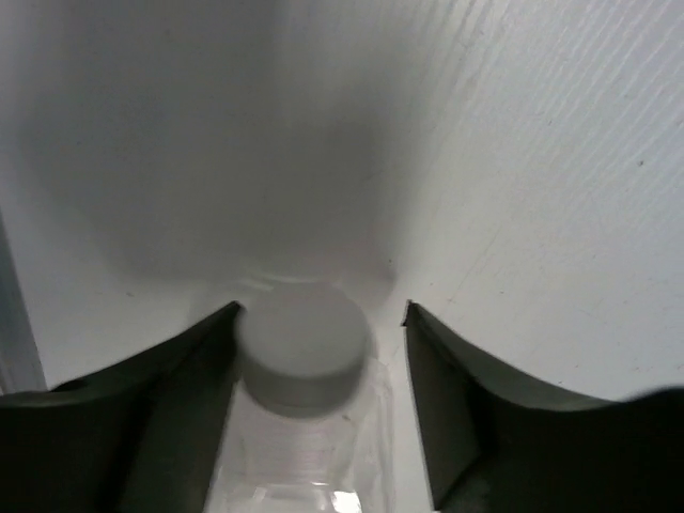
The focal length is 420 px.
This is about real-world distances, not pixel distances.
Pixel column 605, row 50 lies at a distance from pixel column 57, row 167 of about 161 mm.
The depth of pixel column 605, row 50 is 109 mm.
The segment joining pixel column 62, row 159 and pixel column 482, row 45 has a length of 126 mm.
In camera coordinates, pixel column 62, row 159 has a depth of 126 mm.
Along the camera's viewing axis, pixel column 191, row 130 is 121 mm out.
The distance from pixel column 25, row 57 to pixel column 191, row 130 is 44 mm.
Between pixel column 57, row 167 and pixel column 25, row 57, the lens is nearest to pixel column 25, row 57.
